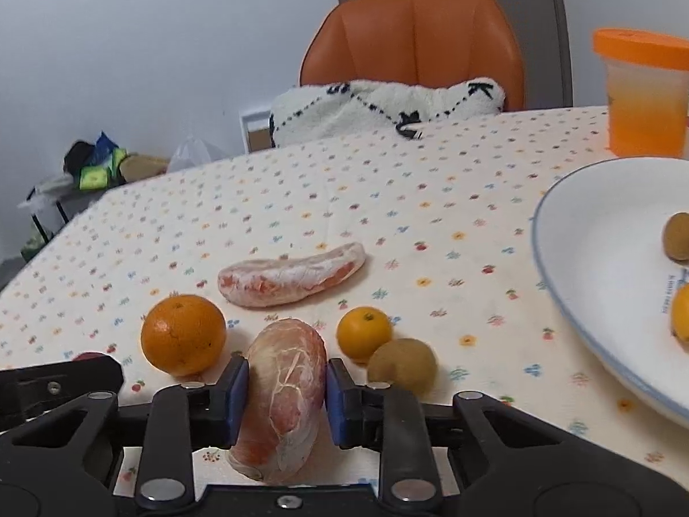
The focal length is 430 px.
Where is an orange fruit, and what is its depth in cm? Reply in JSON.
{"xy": [183, 336], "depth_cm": 18.9}
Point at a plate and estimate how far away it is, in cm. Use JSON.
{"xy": [609, 277], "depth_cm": 17.1}
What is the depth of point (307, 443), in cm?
11.6
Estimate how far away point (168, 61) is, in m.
1.57
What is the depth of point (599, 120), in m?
0.34
